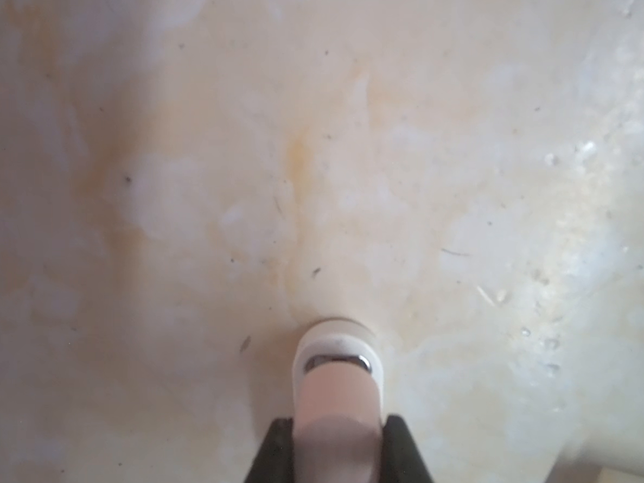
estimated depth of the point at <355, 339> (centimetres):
10.5
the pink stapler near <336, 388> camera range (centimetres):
8.8
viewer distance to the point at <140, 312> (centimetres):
11.9
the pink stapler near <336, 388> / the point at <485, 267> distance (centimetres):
5.2
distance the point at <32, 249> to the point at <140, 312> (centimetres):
3.6
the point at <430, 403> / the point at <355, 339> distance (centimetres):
3.8
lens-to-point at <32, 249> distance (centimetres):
11.5
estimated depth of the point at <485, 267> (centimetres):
10.2
